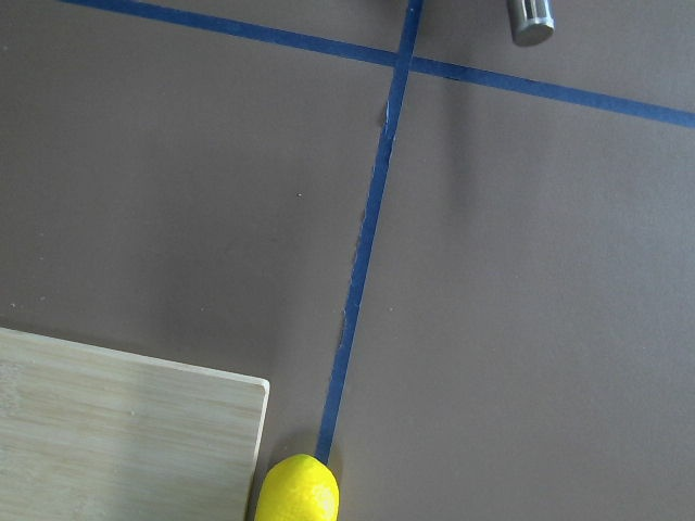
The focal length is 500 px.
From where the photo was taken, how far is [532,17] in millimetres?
232

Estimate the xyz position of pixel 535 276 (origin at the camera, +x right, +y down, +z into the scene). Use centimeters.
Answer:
(13.0, 1.2, 35.0)

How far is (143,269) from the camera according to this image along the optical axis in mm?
353

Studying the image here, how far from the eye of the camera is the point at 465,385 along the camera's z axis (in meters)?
0.35

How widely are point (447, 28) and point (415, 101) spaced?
0.183ft

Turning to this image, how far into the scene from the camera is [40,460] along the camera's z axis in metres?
0.34

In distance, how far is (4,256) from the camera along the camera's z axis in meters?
0.35

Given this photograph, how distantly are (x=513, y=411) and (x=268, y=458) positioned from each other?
0.17 metres

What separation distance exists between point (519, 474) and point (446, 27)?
0.32 metres

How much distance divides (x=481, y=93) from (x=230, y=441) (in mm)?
296

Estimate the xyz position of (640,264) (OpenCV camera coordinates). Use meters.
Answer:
(0.203, 0.004, 0.350)

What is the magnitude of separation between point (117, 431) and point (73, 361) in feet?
0.18

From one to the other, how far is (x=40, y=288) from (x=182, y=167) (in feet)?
0.43

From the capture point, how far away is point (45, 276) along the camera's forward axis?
353 millimetres

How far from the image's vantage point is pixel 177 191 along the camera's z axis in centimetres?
35.3

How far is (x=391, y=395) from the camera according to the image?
1.153 ft

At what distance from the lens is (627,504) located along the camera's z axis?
0.35 m

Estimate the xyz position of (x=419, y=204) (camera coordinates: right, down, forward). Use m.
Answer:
(0.049, -0.038, 0.351)
